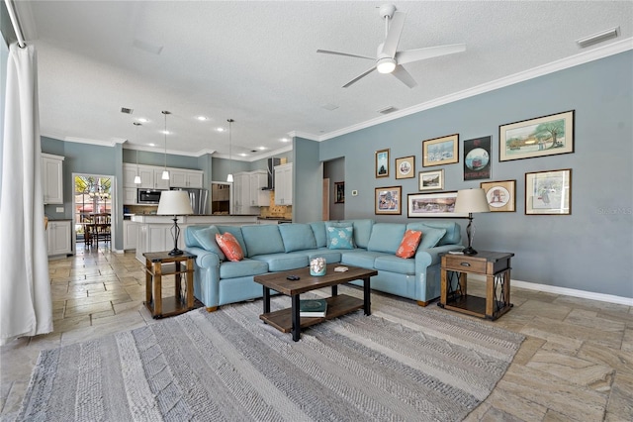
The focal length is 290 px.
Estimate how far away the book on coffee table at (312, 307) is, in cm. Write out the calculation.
Edge pixels: (299, 308), (327, 308)
Real span ≈ 26.3 cm
Span in the image = 327 - 299 = 28 px
Distance from the camera = focal length * real span / span in the image = 290 * 26.3 / 28 = 272.4 cm
